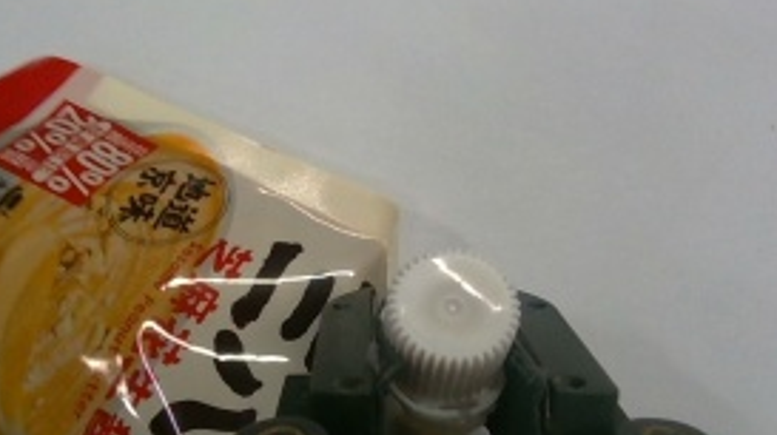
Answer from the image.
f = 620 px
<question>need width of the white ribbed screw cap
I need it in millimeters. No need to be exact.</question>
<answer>18 millimetres</answer>
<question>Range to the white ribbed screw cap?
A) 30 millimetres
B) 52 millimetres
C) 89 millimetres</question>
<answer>C</answer>
